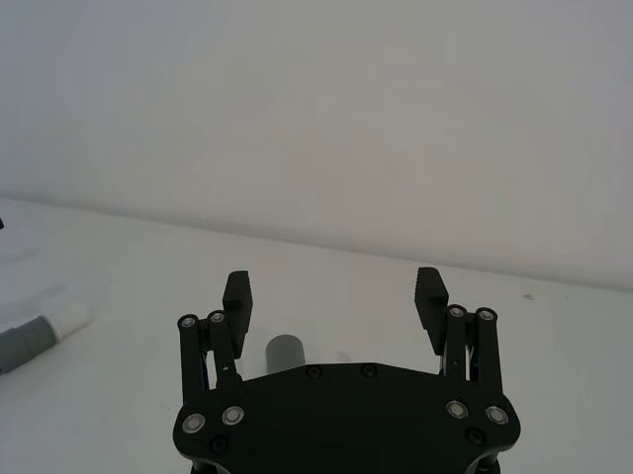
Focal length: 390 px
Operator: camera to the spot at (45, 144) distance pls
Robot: 0.489 m.
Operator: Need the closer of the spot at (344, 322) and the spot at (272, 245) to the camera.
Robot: The spot at (344, 322).
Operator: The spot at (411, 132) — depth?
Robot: 0.350 m.
